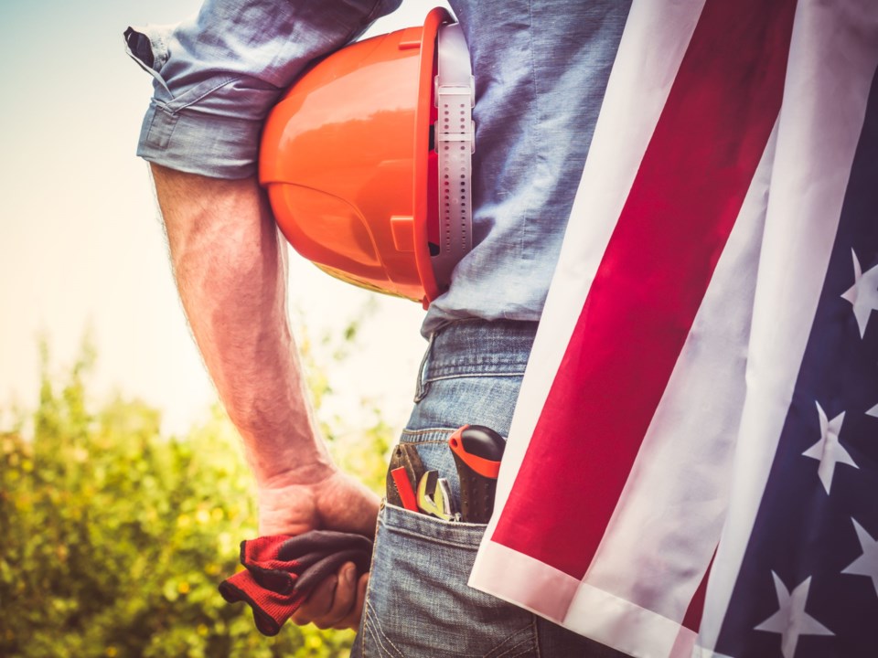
Question: How far apart, point to point, are the red-handled tool at <476, 469> and the red work glove at <291, 572> (metres)? Round it.
Answer: 0.27 meters

Question: Give the depth of the red work glove at <291, 572> relative to the camera. Measure in metres. Round it.
Answer: 0.81 meters

Question: How far would I have to move to get from the orange hard hat at <378, 159> to the jeans belt loop at <422, 372> in a straight line (metres)? Round it.
Answer: 0.18 meters

Question: Which lies at the greater depth: pixel <872, 425> or the orange hard hat?
Answer: The orange hard hat

